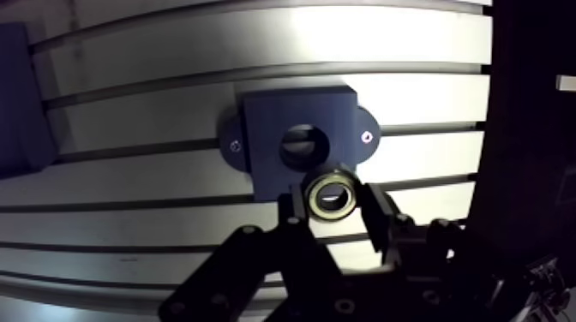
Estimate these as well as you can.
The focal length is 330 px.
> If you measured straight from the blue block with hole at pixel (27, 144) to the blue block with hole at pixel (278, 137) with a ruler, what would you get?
20.1 cm or so.
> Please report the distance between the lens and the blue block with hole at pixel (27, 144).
It's 20.8 cm away.
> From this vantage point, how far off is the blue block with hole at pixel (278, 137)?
Roughly 21.7 cm.
